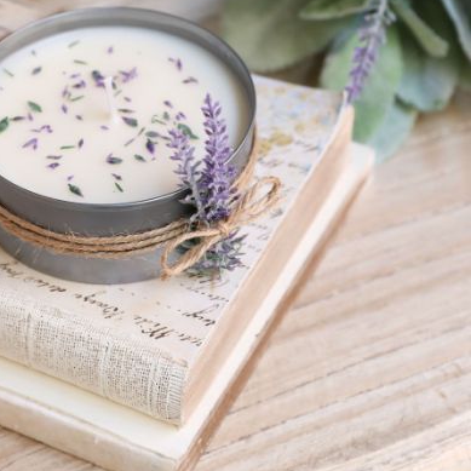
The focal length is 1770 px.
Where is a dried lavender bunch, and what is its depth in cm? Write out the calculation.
Position in the image: (208, 182)
Endpoints: (206, 95), (220, 268)
Size in the image = sqrt((220 - 206)**2 + (268 - 95)**2) = 174 px
Physical size ~ 4.6 cm
Depth = focal length * physical size / size in the image = 1770 * 4.6 / 174 = 46.8 cm
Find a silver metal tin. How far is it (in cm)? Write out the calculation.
Position in the image: (95, 211)
Endpoints: (51, 274), (148, 10)
Size in the image = sqrt((148 - 51)**2 + (274 - 10)**2) = 281 px
Physical size ~ 7.8 cm
Depth = focal length * physical size / size in the image = 1770 * 7.8 / 281 = 49.1 cm
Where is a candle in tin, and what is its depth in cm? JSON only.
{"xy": [98, 125], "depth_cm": 49.9}
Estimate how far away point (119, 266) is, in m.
0.49
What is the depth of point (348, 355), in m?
0.53
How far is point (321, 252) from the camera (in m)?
0.55
